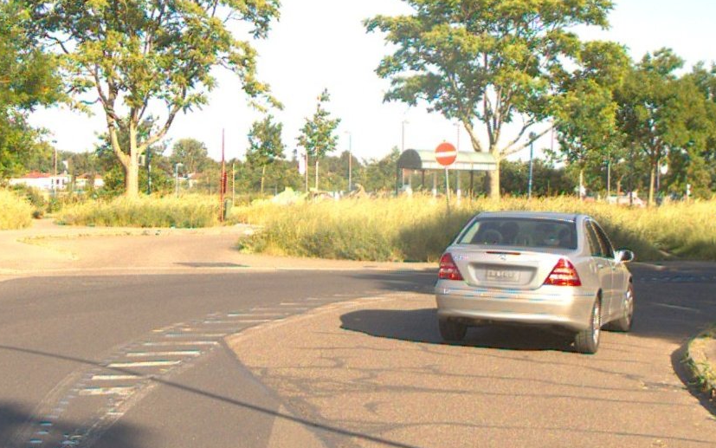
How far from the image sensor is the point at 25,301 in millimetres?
18207

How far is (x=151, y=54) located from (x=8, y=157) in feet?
64.5

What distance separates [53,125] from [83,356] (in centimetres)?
2105

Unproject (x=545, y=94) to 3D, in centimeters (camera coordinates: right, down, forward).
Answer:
(853, -571, 6579)

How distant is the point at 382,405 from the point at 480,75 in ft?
180

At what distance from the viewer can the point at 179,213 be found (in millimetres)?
51461

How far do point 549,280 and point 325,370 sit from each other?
9.75 ft

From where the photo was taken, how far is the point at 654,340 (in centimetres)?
1679

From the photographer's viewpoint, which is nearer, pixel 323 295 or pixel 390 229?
pixel 323 295

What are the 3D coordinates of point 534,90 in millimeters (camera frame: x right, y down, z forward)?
(8619, -6296, 70356)

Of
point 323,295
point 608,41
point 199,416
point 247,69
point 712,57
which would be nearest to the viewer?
point 199,416

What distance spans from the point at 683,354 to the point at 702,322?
4.10 m

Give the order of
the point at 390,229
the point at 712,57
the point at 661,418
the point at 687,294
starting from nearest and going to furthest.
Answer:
the point at 661,418
the point at 687,294
the point at 390,229
the point at 712,57

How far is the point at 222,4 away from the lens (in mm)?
52107

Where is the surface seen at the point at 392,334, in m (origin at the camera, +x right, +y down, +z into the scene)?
(0.37, 1.17, 15.84)

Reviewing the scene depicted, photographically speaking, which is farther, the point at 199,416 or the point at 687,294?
the point at 687,294

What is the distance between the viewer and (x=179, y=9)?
56065 millimetres

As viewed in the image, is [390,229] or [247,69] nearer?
[390,229]

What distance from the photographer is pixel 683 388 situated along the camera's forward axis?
12.7 metres

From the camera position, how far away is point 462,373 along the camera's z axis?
41.5 feet

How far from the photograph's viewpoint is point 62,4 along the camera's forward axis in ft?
179

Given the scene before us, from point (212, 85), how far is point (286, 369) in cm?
4740

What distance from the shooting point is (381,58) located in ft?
216
